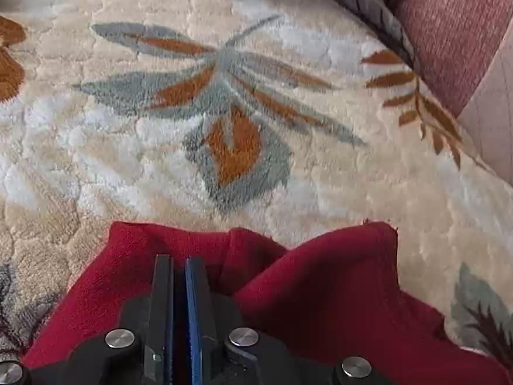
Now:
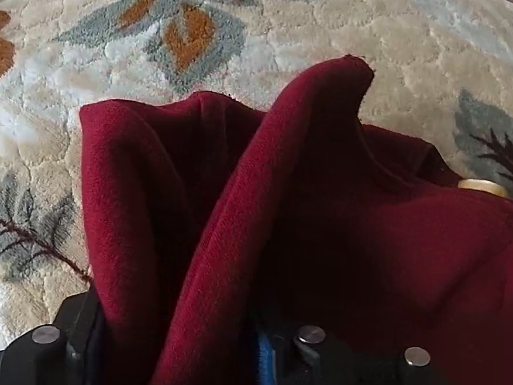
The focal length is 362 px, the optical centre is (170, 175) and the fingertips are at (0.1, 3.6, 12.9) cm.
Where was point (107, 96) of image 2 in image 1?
[140, 192]
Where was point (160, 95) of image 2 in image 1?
[201, 209]
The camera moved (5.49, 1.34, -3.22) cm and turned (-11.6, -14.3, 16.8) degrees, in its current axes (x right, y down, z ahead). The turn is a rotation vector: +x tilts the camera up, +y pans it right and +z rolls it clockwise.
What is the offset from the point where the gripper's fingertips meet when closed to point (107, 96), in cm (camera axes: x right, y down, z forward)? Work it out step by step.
Same point in image 1: (140, 192)
Lens distortion: small
With the camera's turn undone = (140, 192) rotated by (11.6, 14.3, -16.8) degrees = (226, 113)
Disparity in x = 226 - 107 = 119 px
Pixels from centre = 226 - 170 = 56 px
Depth = (focal length * move right - pixels from centre * move ahead) / disparity = (362 * 5.49 - 56 * (-3.22)) / 119 = (1987.38 - (-180.32)) / 119 = 2167.7 / 119 = 18.2 cm
Right of the camera = (x - centre x) * depth / focal length = (107 - 170) * 18.2 / 362 = -3.2 cm
Down from the camera = (y - centre y) * depth / focal length = (96 - 175) * 18.2 / 362 = -4.0 cm
Offset = (right, down, depth) - fingertips = (-3.2, -4.0, 18.2) - (0.1, 3.6, 12.9) = (-3.3, -7.6, 5.3) cm
Between the fingers? no
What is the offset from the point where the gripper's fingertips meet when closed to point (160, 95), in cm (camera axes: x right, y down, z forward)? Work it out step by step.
Same point in image 1: (201, 209)
Lens distortion: small
With the camera's turn undone = (201, 209) rotated by (11.6, 14.3, -16.8) degrees = (293, 111)
Disparity in x = 293 - 160 = 133 px
Pixels from centre = 293 - 170 = 123 px
Depth = (focal length * move right - pixels from centre * move ahead) / disparity = (362 * 5.49 - 123 * (-3.22)) / 133 = (1987.38 - (-396.06)) / 133 = 2383.44 / 133 = 17.9 cm
Right of the camera = (x - centre x) * depth / focal length = (160 - 170) * 17.9 / 362 = -0.5 cm
Down from the camera = (y - centre y) * depth / focal length = (95 - 175) * 17.9 / 362 = -4.0 cm
Offset = (right, down, depth) - fingertips = (-0.5, -4.0, 17.9) - (0.1, 3.6, 12.9) = (-0.6, -7.6, 5.0) cm
Between the fingers? no
